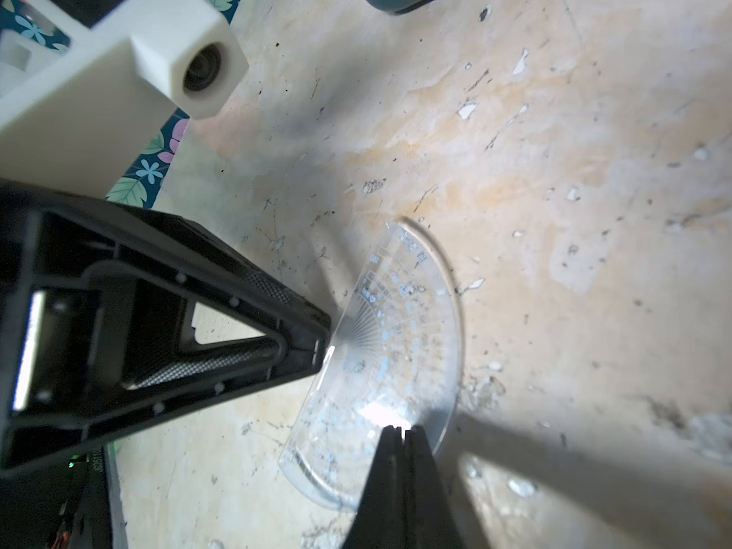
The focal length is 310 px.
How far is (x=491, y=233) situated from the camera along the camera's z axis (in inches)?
3.71

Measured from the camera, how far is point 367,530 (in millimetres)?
63

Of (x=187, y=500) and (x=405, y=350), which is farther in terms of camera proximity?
(x=187, y=500)

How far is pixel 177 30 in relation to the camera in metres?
0.089

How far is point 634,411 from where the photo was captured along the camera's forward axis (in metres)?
0.062

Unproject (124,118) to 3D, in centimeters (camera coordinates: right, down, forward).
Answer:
(-7.6, -4.7, 10.7)

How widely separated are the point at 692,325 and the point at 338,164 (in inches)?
5.76

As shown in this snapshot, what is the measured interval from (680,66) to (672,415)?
81mm

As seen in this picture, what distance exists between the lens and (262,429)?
0.491 ft

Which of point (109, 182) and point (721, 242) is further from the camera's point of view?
point (109, 182)

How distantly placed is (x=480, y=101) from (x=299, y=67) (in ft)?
0.542

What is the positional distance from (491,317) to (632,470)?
4.4cm

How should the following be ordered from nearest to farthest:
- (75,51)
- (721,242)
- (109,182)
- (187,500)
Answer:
(721,242), (75,51), (109,182), (187,500)

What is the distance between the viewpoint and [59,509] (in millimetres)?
277

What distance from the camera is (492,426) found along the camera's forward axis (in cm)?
8.1

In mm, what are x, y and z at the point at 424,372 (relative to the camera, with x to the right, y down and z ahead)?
(20, 30, 99)

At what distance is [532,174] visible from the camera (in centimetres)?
8.9
